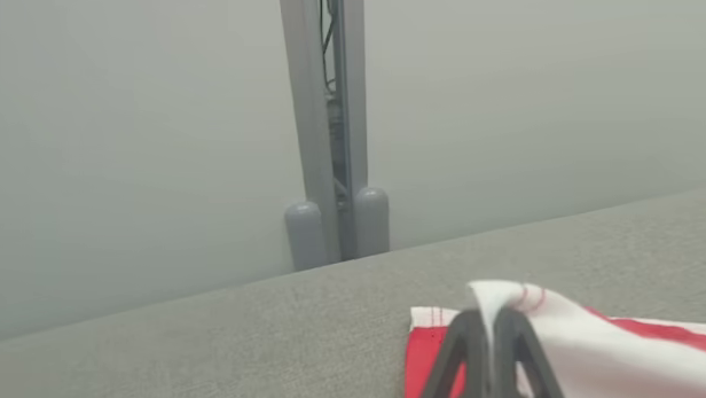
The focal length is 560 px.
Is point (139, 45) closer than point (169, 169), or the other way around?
point (139, 45)

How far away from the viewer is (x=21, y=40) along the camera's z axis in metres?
0.486

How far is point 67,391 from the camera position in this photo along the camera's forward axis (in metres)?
0.303

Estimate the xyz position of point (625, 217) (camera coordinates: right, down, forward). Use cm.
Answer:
(20.8, 1.3, 41.1)

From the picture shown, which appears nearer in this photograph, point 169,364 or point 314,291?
point 169,364

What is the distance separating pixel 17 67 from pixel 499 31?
0.402 metres

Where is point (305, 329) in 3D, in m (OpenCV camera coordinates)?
(-0.026, 0.072, 0.326)

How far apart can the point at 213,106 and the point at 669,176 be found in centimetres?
60.1

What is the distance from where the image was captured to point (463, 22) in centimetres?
56.0

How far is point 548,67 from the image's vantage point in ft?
1.989

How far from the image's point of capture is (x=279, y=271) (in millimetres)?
674

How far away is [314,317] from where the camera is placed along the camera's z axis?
1.099 feet

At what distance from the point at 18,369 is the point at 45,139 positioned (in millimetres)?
262

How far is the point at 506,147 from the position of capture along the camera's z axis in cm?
66.0

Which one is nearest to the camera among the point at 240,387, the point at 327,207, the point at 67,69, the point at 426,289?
the point at 240,387

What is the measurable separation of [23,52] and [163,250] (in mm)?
215

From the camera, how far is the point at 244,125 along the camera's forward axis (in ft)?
1.857

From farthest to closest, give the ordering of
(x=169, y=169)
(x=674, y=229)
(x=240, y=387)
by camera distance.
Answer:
(x=169, y=169) > (x=674, y=229) > (x=240, y=387)

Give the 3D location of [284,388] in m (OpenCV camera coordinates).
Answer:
(-0.033, 0.092, 0.288)

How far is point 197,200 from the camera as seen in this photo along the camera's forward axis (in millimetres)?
601

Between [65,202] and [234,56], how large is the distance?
199mm

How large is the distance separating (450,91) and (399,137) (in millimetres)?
73

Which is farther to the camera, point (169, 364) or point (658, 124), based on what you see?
point (658, 124)
